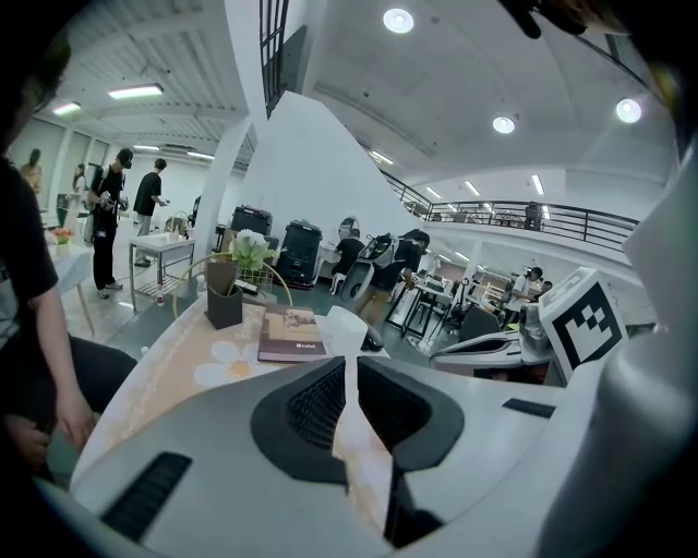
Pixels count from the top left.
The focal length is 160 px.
What's the camera's distance to the point at (235, 326)? Give it in centimeters.
Answer: 39
Checking: how far is the point at (235, 326) from the point at (411, 184)? Give it in centimeters.
Answer: 586
Could you figure out which of the point at (422, 284) and the point at (411, 184) is farther away?
Answer: point at (411, 184)
Looking at this photo, what's the depth of the point at (249, 170)? Give it in centimeters.
Answer: 233
What's the z-distance of the point at (218, 245) from the camera? Give it in centimeters.
Answer: 241
